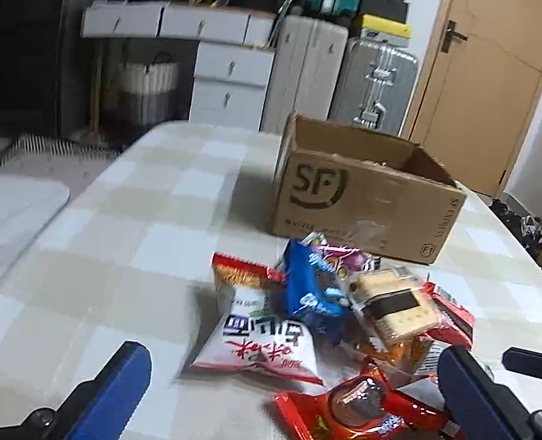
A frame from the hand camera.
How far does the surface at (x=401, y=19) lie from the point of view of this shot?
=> Around 148.5 cm.
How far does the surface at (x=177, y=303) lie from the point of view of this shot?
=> Around 25.8 cm.
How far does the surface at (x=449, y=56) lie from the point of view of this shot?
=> Around 192.2 cm.
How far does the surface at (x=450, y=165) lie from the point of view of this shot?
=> Around 234.3 cm.
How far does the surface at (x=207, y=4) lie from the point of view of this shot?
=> Around 139.8 cm.
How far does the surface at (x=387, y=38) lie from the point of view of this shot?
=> Around 153.2 cm.
